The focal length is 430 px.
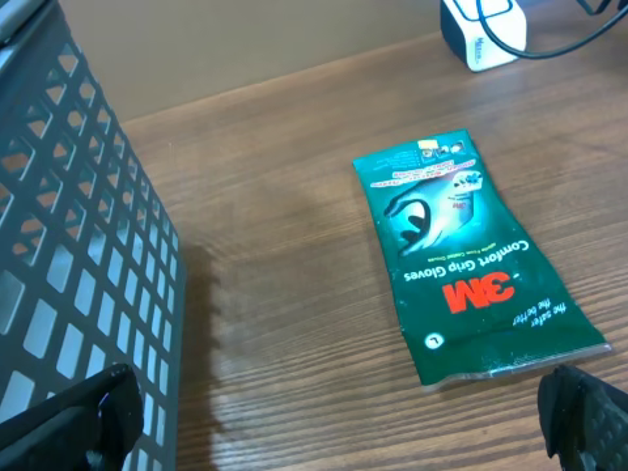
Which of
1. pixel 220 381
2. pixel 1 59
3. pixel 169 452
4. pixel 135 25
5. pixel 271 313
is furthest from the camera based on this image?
pixel 135 25

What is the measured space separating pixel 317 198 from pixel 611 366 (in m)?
0.323

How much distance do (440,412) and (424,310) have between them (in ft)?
0.268

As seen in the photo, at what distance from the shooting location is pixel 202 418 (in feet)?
1.157

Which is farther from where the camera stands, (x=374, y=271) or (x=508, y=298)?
(x=374, y=271)

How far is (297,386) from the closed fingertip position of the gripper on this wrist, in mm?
271

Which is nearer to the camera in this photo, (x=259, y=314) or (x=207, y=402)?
(x=207, y=402)

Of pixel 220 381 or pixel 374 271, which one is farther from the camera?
pixel 374 271

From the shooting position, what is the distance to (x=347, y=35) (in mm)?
672

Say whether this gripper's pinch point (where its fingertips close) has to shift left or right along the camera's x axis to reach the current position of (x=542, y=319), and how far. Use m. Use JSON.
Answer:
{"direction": "right", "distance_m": 0.174}

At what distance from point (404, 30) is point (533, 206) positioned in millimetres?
411

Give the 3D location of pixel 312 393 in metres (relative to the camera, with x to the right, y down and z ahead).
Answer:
(-0.001, 0.127, 0.343)

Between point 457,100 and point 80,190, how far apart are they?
1.515 ft

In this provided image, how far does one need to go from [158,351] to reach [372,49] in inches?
22.66

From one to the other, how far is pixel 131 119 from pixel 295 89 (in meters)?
0.275

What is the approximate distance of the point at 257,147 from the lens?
0.584m

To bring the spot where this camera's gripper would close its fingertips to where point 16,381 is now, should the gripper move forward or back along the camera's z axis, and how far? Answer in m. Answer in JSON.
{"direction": "forward", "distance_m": 0.088}

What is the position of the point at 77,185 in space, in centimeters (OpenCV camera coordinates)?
(-14.3, -3.1, 26.8)

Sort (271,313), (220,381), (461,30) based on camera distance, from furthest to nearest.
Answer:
(461,30) > (271,313) > (220,381)

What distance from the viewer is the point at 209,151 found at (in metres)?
0.602

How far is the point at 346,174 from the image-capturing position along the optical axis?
504mm

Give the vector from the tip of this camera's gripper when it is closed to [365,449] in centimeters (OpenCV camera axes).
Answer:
(3.2, 12.2, 21.1)

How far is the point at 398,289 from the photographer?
37.2cm

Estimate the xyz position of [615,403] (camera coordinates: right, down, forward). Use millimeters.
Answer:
(53, 30, 70)

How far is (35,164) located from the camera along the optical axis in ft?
0.754

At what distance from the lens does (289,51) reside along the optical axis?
67.8 cm

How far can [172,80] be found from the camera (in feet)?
2.250
